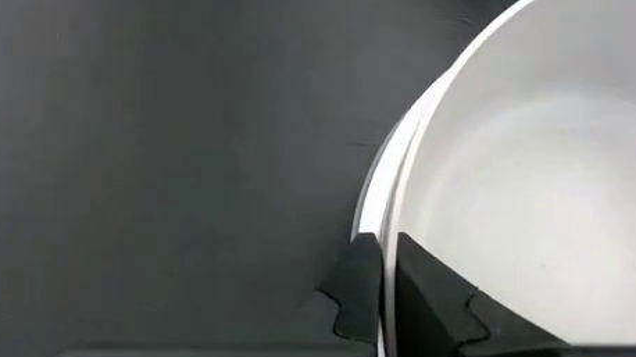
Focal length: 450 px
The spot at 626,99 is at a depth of 0.14 m.
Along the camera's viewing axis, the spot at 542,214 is 0.14 m out.
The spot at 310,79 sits 0.24 m from the camera.
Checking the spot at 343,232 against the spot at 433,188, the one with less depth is the spot at 433,188.
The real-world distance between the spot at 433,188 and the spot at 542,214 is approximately 0.04 m.
